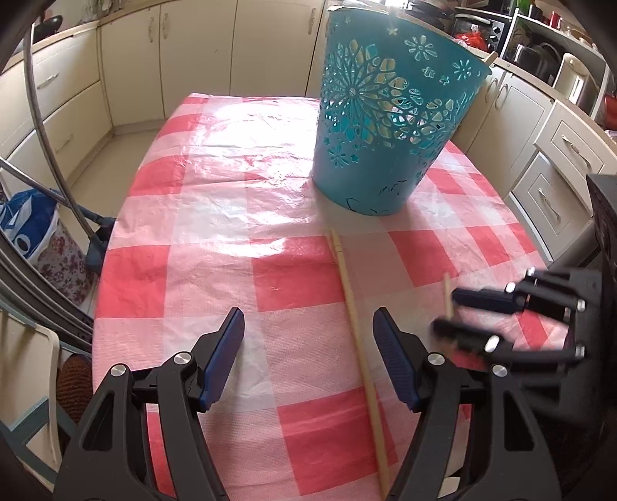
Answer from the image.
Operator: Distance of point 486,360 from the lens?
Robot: I'd estimate 9.5cm.
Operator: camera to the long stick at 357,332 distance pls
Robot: I'd say 13.8cm.
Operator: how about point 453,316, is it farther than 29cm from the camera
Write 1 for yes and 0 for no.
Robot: 0
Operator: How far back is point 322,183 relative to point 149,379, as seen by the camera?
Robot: I'd say 14.2cm.
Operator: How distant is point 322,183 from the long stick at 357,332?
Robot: 13.0cm or so.
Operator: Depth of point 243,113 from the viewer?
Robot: 28.8cm.
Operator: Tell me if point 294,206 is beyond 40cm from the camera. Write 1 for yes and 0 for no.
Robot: 0
